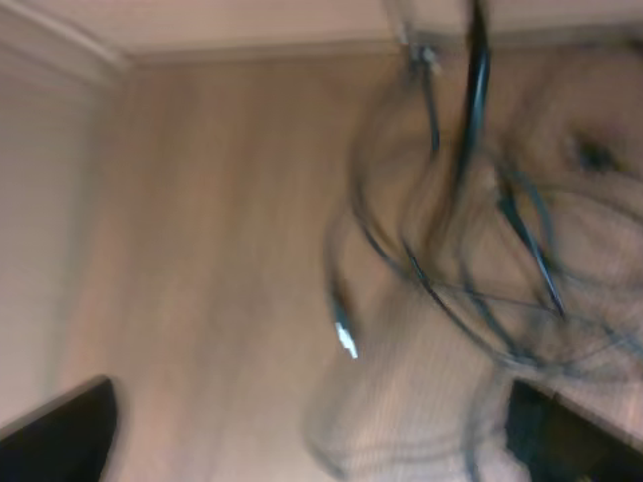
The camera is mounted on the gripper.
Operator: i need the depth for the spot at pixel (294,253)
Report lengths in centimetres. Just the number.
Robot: 33.8
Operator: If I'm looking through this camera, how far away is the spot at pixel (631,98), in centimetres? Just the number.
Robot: 23.7
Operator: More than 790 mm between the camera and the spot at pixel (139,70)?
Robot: no
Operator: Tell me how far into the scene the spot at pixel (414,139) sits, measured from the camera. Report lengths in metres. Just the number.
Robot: 0.296
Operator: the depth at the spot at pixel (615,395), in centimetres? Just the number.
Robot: 23.2
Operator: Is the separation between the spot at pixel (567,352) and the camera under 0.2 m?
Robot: no
